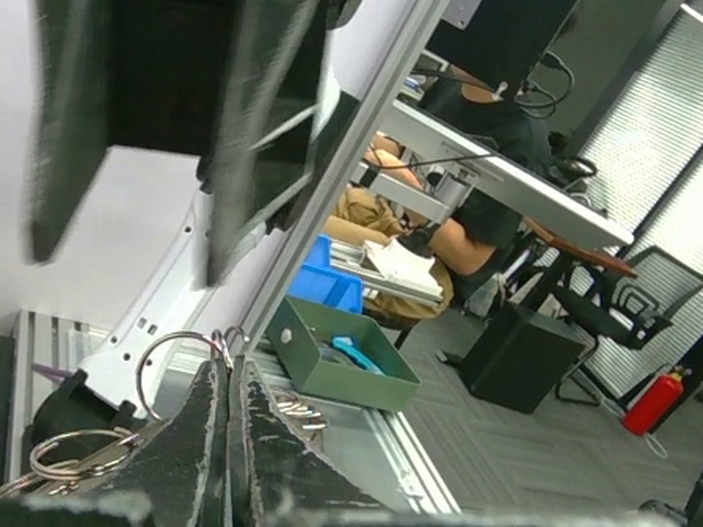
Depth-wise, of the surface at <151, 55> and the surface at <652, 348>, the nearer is the surface at <151, 55>.
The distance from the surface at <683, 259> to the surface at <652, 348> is 0.57m.
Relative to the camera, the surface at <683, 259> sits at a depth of 4.40m.
